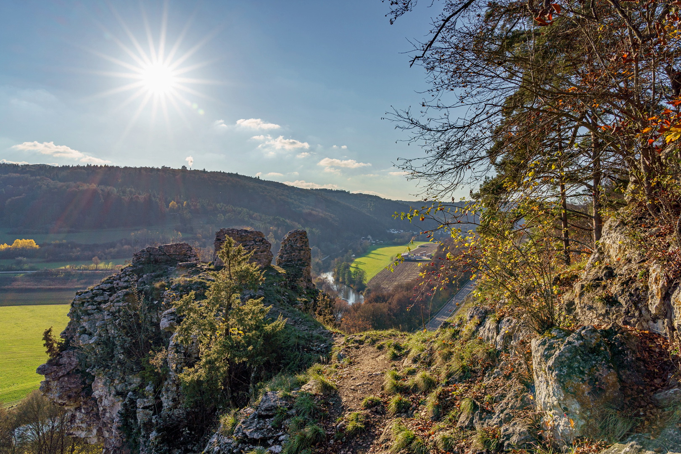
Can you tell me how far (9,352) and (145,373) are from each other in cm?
3976

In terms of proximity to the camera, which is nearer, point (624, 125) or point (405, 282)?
point (624, 125)

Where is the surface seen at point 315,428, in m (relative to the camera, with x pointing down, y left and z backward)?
(3.37, 0.42, -4.87)

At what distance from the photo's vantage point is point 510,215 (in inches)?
197

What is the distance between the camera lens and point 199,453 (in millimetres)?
7047

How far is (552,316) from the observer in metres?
3.70

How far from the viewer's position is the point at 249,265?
8.69 meters

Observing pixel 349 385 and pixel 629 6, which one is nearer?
pixel 629 6

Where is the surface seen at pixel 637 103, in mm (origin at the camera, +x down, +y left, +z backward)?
(-1474, -3532, -3480)

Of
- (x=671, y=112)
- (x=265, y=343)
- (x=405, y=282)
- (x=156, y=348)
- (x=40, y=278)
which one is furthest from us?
(x=40, y=278)

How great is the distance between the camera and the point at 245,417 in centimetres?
575

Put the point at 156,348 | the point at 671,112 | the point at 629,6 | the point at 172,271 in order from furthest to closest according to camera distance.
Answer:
the point at 172,271 → the point at 156,348 → the point at 629,6 → the point at 671,112

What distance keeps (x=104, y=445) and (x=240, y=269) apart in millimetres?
9873

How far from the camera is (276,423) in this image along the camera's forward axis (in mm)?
5297

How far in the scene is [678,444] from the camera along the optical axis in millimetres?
2217

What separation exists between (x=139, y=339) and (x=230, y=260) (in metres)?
6.77

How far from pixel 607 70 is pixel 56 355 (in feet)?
64.4

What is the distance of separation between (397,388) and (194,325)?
5192mm

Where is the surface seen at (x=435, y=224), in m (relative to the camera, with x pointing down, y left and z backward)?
(-0.05, -1.95, -5.97)

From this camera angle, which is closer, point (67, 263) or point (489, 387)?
point (489, 387)

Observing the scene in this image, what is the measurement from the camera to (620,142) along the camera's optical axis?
3.68m

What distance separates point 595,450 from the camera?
102 inches

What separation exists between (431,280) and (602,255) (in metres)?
2.59
